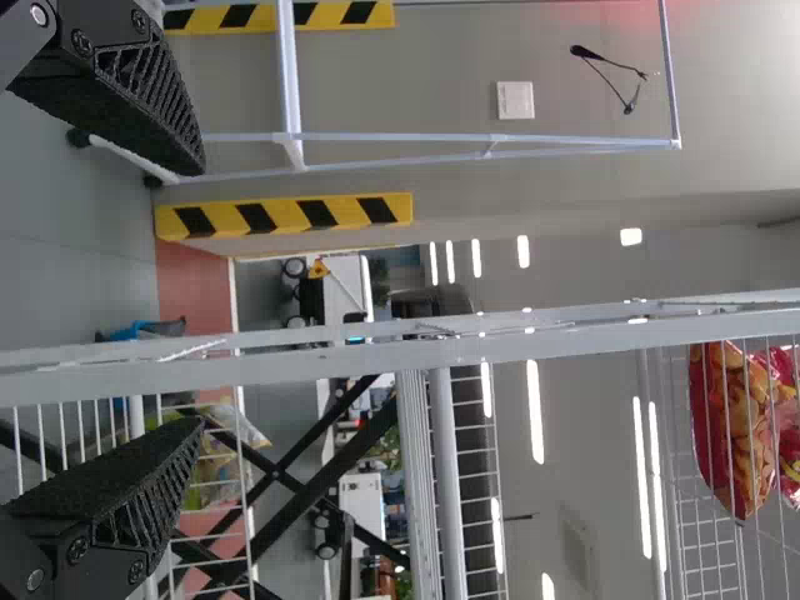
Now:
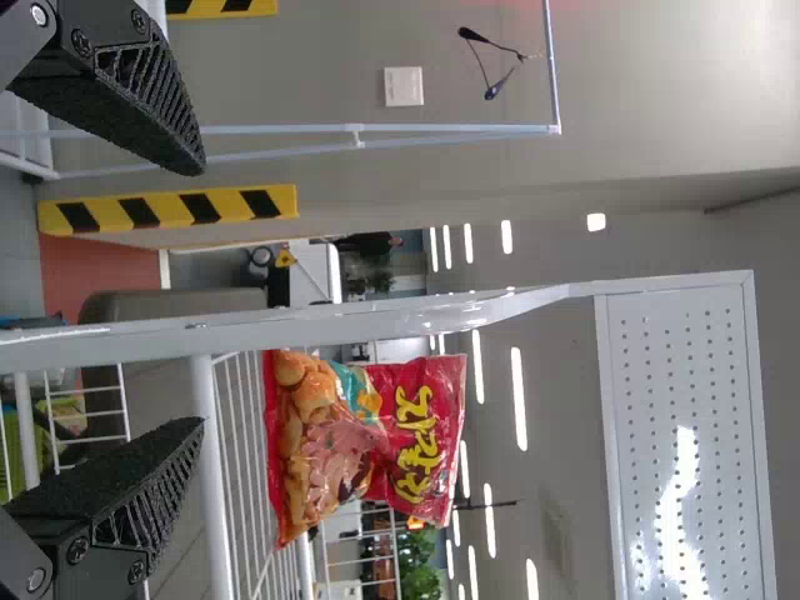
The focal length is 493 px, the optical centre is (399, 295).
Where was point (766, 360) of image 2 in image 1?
hidden
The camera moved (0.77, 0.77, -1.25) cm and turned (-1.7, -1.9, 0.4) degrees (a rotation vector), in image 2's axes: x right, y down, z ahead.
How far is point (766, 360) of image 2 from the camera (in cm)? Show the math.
In image 1: hidden, so can't triangulate
Depth by eye ≈ 207.1 cm
